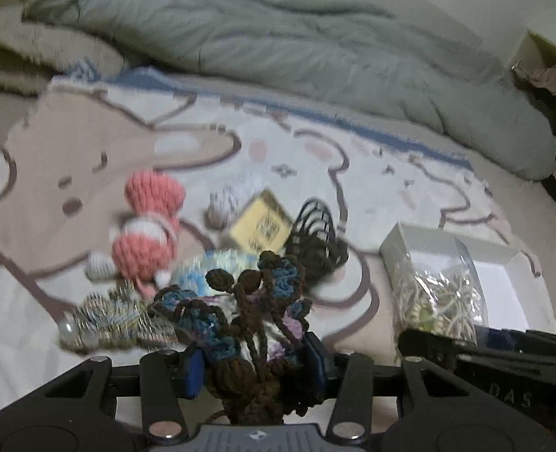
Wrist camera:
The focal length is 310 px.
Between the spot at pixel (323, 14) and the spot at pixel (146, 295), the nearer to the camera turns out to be the spot at pixel (146, 295).
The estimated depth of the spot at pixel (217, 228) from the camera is thirty-four centimetres.
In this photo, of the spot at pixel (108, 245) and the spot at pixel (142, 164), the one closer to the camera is the spot at pixel (108, 245).
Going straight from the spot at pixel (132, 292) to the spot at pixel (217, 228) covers twelve centimetres.
